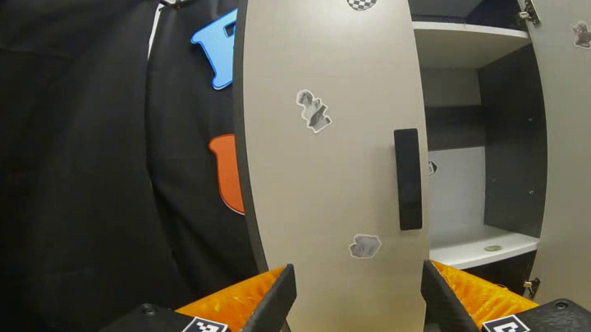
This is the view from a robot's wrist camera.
As the crow flies, the surface at (501, 101) to the surface at (575, 138) is 258 mm.
Seen from the camera, the surface at (333, 294) lies at a depth of 371 mm.
Between the surface at (190, 172) and the surface at (546, 57), the distance is 1055 mm.
The distance from the surface at (481, 168) to the surface at (333, 294) is 517 mm.
The camera sees the surface at (190, 172) at a depth of 918 mm.
Along the camera's viewing axis, the surface at (355, 294) is 366 mm out.
